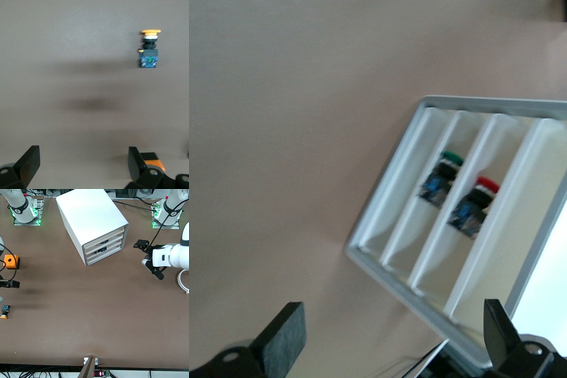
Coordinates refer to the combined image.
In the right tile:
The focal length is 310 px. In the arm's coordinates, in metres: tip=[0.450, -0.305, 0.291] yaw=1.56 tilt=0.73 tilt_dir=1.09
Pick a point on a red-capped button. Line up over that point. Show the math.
Red-capped button: pixel (475, 205)
Spot straight below the gripper: (256, 173)
Gap right in the picture ≈ 0.207 m
Gap up in the picture ≈ -0.045 m
Picture right, in the arm's axes = (cos(yaw), sin(yaw)) = (cos(1.56), sin(1.56)) = (0.011, 1.000)
Picture up, in the arm's axes = (-sin(yaw), cos(yaw)) = (-1.000, 0.011)
Move = gap right × picture right + gap up × picture up = 0.207 × (0.011, 1.000) + (-0.045) × (-1.000, 0.011) = (0.047, 0.207) m
Target = tip + move = (0.450, -0.305) + (0.047, 0.207) = (0.497, -0.098) m
Distance to move = √(0.047² + 0.207²) = 0.212 m
Lined up to begin with (within 0.02 m)? 0.212 ≥ 0.02, so no
